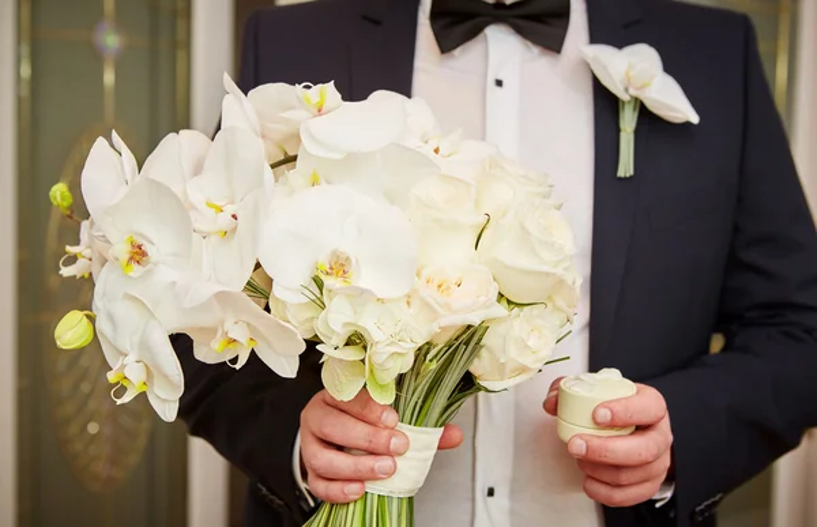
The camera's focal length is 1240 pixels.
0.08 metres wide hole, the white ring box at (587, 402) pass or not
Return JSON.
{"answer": true}
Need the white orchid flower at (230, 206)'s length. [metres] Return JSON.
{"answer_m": 0.092}
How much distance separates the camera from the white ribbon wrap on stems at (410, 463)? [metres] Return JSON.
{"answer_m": 0.802}
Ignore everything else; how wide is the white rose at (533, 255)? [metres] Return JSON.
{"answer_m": 0.069}
